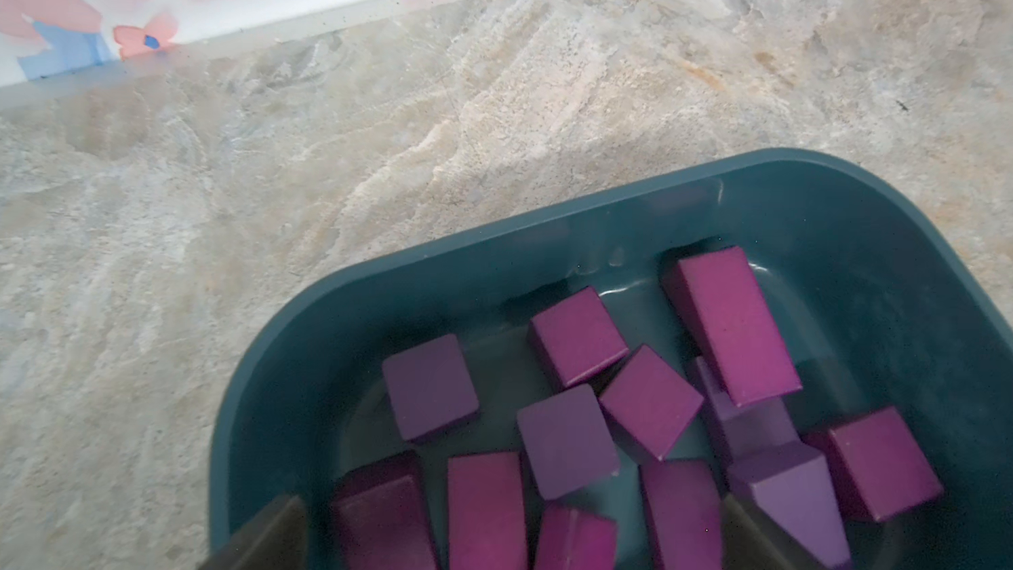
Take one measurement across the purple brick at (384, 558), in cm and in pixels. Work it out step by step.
Actual size ≈ 3.0 cm
Edges: (345, 566), (434, 549)
Size in pixels = √((434 - 345)² + (566 - 549)²) = 91 px
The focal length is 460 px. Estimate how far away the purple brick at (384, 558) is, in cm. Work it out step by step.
Depth = focal length × actual size / size in pixels = 460 × 3.0 / 91 = 15.2 cm
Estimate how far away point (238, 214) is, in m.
0.23
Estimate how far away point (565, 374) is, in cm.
17.2
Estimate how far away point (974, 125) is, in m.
0.26
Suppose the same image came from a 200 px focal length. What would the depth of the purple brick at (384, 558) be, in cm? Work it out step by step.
Depth = focal length × actual size / size in pixels = 200 × 3.0 / 91 = 6.6 cm
